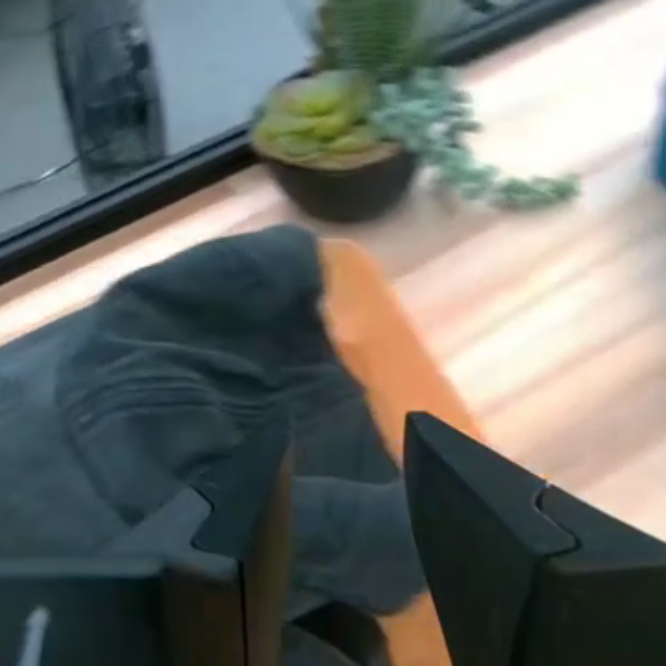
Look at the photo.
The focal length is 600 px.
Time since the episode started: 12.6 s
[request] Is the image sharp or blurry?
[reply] Somewhat blurry.
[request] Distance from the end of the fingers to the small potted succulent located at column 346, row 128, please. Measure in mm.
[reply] 230
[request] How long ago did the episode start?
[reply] The episode started 12.6 seconds ago.
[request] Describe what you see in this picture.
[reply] A dark, crumpled piece of fabric lies over something flat and orange on a light wooden surface, with a potted plant behind it and black gripper jaws in the foreground.
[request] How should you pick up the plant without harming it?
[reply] Grip the pot gently, not the leaves.
